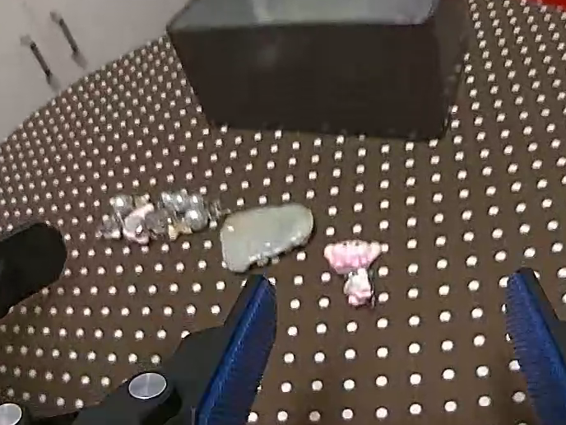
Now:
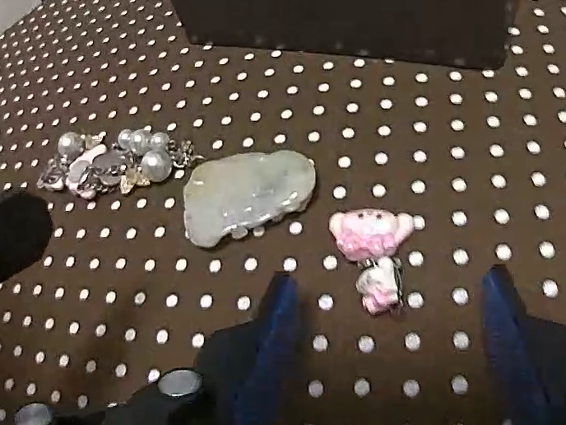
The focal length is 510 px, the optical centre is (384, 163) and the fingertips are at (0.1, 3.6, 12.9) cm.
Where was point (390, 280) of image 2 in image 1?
[366, 283]
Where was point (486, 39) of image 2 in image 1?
[429, 118]
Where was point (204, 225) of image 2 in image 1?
[236, 257]
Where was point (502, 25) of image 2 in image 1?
[440, 108]
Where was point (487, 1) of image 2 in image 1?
[427, 92]
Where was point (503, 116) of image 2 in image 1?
[443, 173]
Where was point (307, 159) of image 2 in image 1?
[307, 209]
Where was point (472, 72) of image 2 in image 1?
[421, 142]
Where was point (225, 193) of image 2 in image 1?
[250, 235]
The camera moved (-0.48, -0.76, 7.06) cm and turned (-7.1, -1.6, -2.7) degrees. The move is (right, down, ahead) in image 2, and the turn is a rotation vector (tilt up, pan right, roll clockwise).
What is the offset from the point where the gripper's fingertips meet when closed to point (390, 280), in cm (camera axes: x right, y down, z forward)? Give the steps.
In image 1: (366, 283)
Lens distortion: small
Corrected for the turn = (366, 283) rotated by (7.1, 1.6, 2.7) degrees = (376, 217)
Parallax in y = 217 - 280 = -63 px
Pixels from centre = 217 - 163 = 54 px
Depth = (focal length * move down - pixels from centre * move ahead) / parallax = (510 * (-0.76) - 54 * 7.06) / (-63) = (-387.6 - 381.24) / (-63) = -768.84 / (-63) = 12.2 cm
Right of the camera = (x - centre x) * depth / focal length = (390 - 384) * 12.2 / 510 = 0.1 cm
Down from the camera = (y - centre y) * depth / focal length = (280 - 163) * 12.2 / 510 = 2.8 cm
From the fingertips = (right, down, depth) - fingertips = (0.1, 2.8, 12.2) - (0.1, 3.6, 12.9) = (0.0, -0.8, -0.7) cm
Between the fingers? yes
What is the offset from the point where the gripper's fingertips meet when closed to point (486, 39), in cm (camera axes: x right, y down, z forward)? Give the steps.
In image 1: (429, 118)
Lens distortion: too large to triangulate
Depth ≈ 16.9 cm
Right of the camera ≈ 3.5 cm
Down from the camera ≈ -4.3 cm
From the fingertips = (right, down, depth) - fingertips = (3.5, -4.3, 16.9) - (0.1, 3.6, 12.9) = (3.4, -7.9, 4.0) cm
Between the fingers? no
